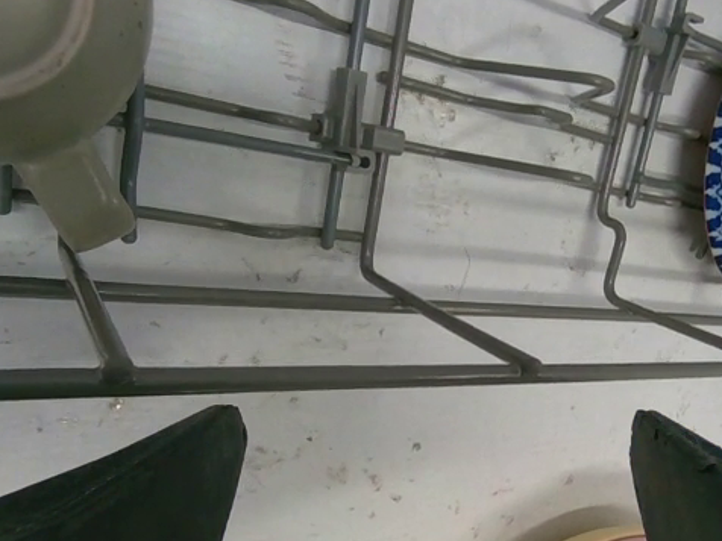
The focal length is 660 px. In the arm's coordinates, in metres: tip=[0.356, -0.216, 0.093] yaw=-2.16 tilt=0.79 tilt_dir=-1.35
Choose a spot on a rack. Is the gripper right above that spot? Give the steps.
Rack: at (663, 43)
Going straight down, the gripper lands at: (294, 323)
Error right in the picture ≈ 0.159 m
Error up in the picture ≈ 0.092 m
Picture right, in the arm's axes = (cos(yaw), sin(yaw)) = (cos(-2.16), sin(-2.16)) = (-0.556, -0.831)
Picture up, in the arm's axes = (-sin(yaw), cos(yaw)) = (0.831, -0.556)
Move = error right × picture right + error up × picture up = 0.159 × (-0.556, -0.831) + 0.092 × (0.831, -0.556) = (-0.012, -0.183) m
New position = tip + move = (0.356, -0.216) + (-0.012, -0.183) = (0.344, -0.399) m
Distance to move = √((-0.012)² + (-0.183)²) = 0.183 m
Lined up (within 0.02 m)? 0.183 ≥ 0.02, so no
